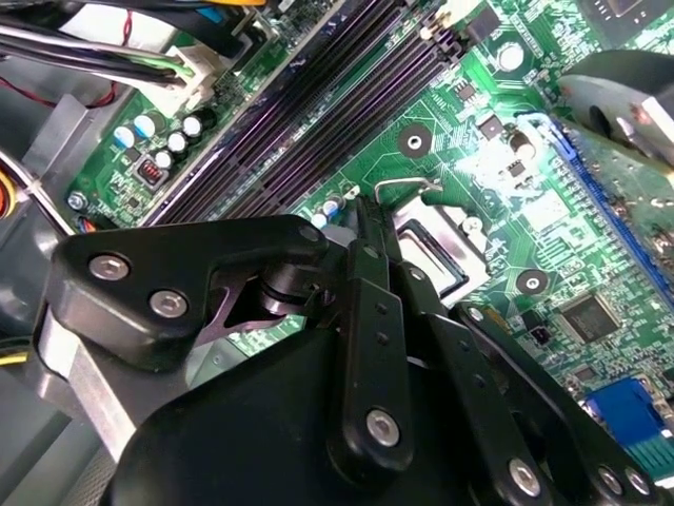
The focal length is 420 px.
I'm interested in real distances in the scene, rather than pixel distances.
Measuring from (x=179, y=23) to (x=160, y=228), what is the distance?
51 mm

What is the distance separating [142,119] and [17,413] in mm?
178

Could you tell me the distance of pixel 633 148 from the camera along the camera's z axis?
93 millimetres

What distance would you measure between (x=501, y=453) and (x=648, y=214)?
7.4 cm

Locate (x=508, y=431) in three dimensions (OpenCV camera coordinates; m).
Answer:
(0.031, 0.033, 0.075)

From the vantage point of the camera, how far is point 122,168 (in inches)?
6.50

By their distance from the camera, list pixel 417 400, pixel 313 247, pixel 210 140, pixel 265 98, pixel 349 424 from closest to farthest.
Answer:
pixel 349 424 < pixel 417 400 < pixel 313 247 < pixel 265 98 < pixel 210 140

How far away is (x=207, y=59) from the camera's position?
0.131 metres

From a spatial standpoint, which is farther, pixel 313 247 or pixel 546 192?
pixel 546 192

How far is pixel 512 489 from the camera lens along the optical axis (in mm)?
63

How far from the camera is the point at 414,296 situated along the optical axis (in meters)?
0.114

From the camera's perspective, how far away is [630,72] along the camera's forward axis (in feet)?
0.268

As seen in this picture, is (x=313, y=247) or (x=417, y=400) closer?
(x=417, y=400)

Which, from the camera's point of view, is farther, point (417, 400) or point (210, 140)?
point (210, 140)

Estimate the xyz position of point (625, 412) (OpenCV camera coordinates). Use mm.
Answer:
(122, 68, 174)

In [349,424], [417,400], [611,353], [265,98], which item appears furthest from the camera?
[611,353]

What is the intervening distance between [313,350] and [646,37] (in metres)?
0.134

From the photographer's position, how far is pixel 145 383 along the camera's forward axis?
0.229 feet

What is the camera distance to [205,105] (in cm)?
14.8

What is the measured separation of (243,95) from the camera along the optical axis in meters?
0.146

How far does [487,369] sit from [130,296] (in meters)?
0.073

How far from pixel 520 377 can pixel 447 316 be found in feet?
0.078

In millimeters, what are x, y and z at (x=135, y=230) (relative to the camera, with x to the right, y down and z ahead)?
(-40, -4, 83)
